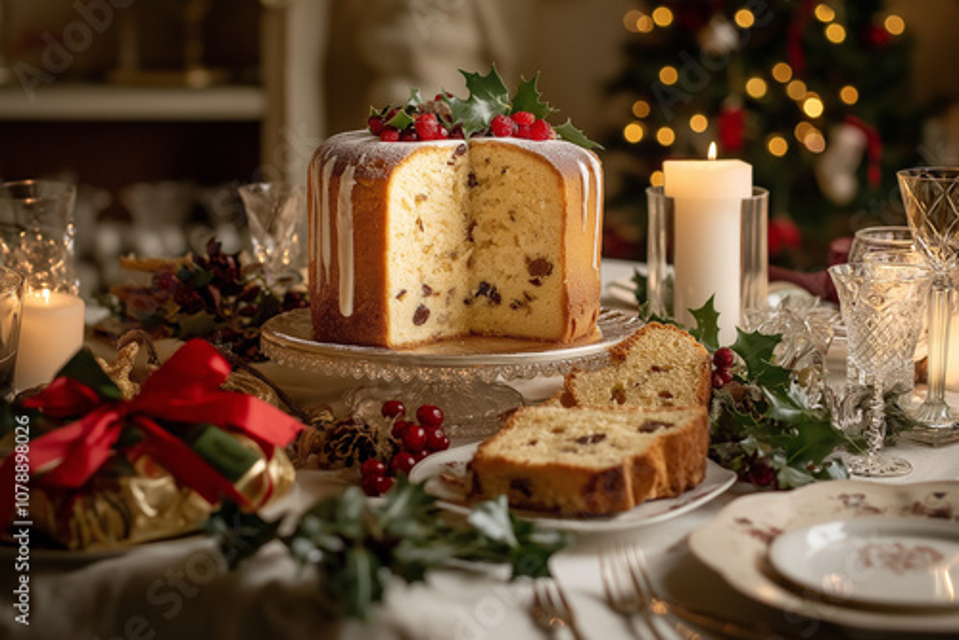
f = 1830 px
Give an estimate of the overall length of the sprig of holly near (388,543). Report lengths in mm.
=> 189
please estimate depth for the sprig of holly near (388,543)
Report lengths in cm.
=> 100.2
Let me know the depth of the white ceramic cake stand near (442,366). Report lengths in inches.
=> 48.7
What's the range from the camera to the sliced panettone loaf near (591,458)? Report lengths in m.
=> 1.075
